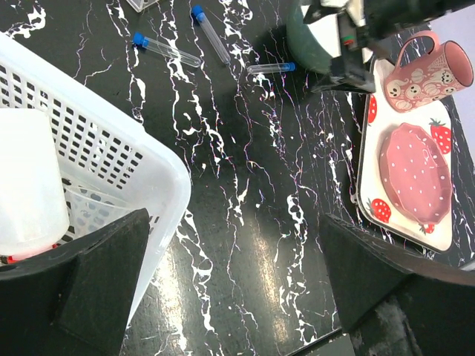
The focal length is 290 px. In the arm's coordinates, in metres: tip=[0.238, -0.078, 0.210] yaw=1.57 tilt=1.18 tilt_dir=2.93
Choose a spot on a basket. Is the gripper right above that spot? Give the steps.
Basket: pixel (107, 155)
Going straight down, the gripper lands at: (154, 238)
Error right in the picture ≈ -0.060 m
Error up in the picture ≈ 0.068 m
Picture right, in the arm's axes = (cos(yaw), sin(yaw)) = (cos(1.57), sin(1.57)) = (0.001, 1.000)
Picture up, in the arm's axes = (-sin(yaw), cos(yaw)) = (-1.000, 0.001)
Move = error right × picture right + error up × picture up = -0.060 × (0.001, 1.000) + 0.068 × (-1.000, 0.001) = (-0.068, -0.060) m
New position = tip + move = (0.238, -0.078) + (-0.068, -0.060) = (0.170, -0.138) m
Distance to move = √((-0.068)² + (-0.060)²) = 0.091 m
Lined up (within 0.02 m)? 0.091 ≥ 0.02, so no
